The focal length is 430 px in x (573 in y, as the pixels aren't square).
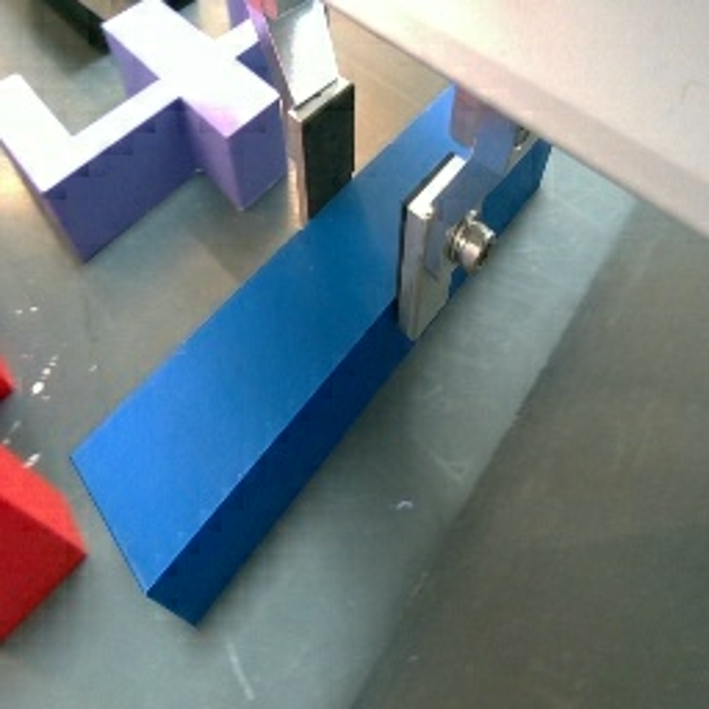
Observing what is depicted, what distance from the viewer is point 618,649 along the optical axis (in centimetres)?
8.1

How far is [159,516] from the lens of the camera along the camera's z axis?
104 millimetres

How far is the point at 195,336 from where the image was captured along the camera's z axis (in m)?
0.126

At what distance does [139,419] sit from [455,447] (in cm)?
10.0

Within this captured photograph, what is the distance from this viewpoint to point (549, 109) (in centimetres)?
6.0

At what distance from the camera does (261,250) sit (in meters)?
0.188

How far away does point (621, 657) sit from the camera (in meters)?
0.080

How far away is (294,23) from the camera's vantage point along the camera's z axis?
0.403 feet

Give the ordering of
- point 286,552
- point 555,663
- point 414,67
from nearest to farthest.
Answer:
point 555,663 < point 286,552 < point 414,67

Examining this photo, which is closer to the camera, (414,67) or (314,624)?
(314,624)

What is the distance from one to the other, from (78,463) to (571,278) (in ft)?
0.599

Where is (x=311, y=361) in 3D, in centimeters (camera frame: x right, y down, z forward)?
(-1.0, 0.2, 12.0)

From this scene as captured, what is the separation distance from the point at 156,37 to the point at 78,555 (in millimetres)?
177

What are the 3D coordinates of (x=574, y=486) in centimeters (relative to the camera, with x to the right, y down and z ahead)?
(5.8, 2.5, 11.0)

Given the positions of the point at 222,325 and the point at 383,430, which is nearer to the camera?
the point at 222,325

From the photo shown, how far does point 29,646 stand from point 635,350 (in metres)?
0.190

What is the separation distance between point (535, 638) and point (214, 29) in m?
0.290

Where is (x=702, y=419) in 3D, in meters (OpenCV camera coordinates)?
(0.083, 0.011, 0.099)

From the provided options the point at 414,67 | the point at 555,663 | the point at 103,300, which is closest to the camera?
the point at 555,663

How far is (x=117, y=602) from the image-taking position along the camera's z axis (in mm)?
130

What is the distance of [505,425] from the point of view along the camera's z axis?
0.152 metres

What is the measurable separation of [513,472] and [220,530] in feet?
0.273

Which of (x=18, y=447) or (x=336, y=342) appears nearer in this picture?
(x=336, y=342)
